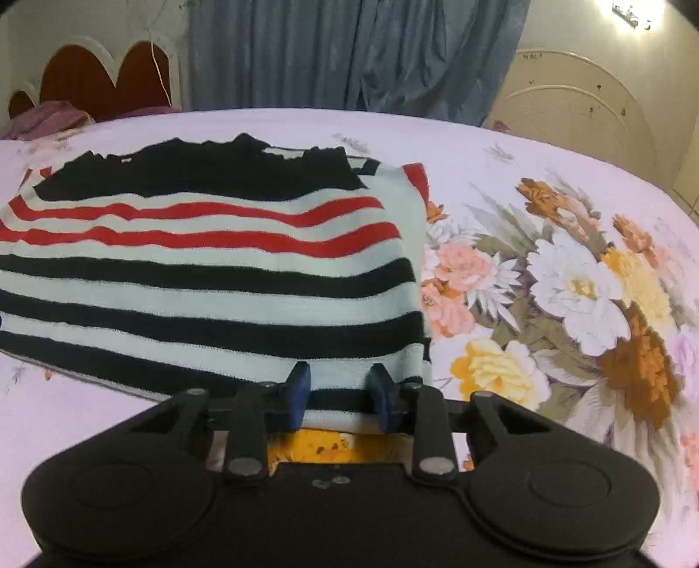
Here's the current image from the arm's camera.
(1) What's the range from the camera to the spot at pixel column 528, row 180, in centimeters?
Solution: Around 36.2 centimeters
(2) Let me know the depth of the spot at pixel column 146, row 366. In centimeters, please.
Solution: Around 14.7 centimeters
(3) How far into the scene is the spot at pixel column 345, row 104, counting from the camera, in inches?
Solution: Around 50.8 inches
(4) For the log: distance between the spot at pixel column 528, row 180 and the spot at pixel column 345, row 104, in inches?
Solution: Around 47.3 inches
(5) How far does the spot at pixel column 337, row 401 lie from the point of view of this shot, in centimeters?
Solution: Around 14.8 centimeters
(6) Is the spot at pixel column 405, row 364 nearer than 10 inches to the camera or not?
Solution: Yes
